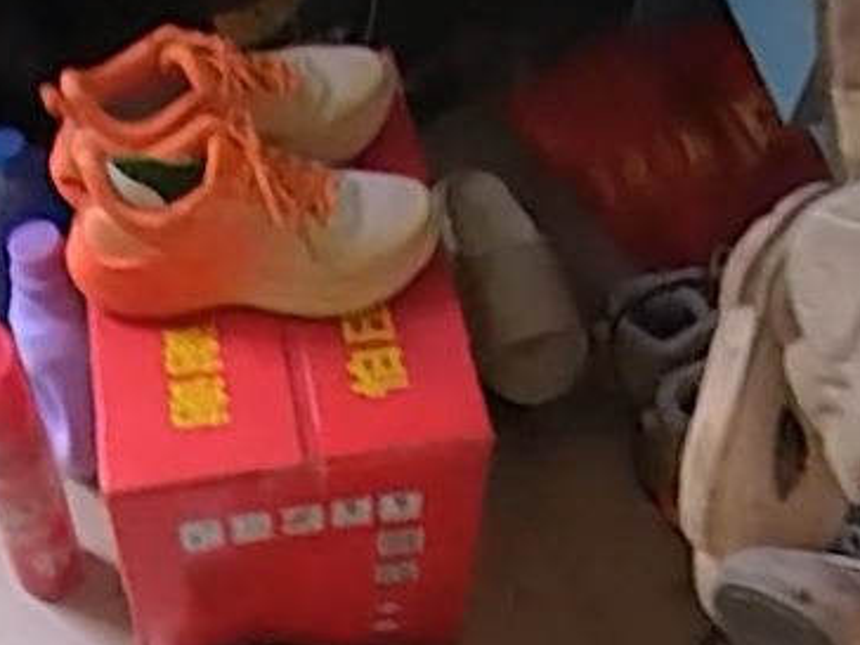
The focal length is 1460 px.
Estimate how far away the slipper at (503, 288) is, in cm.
142.2
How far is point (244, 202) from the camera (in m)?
0.981
